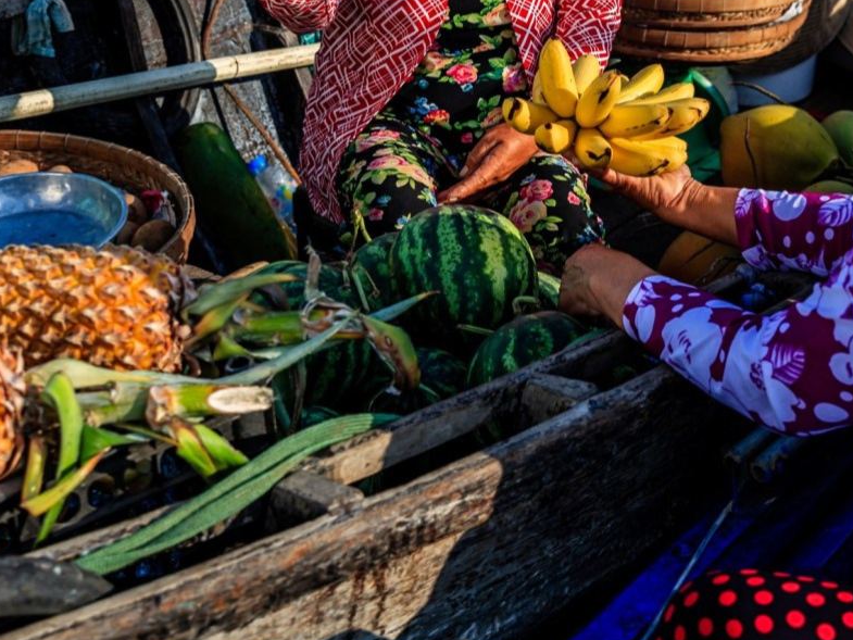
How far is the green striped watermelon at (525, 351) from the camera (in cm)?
277.1
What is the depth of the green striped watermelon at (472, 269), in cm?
295.1
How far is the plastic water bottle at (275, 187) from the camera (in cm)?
446.5
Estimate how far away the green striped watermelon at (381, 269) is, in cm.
299.2
